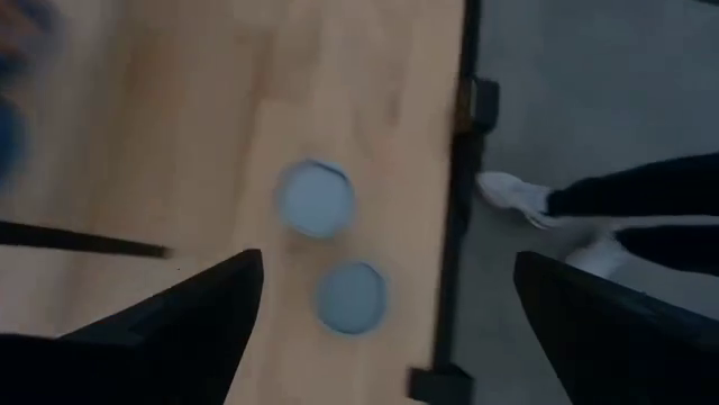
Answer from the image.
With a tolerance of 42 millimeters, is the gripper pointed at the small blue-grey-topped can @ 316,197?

no

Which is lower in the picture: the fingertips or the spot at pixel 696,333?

the spot at pixel 696,333

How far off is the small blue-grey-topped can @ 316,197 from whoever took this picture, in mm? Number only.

305

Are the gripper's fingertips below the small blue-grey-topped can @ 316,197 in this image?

yes

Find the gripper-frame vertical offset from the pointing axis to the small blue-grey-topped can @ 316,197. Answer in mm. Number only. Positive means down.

42

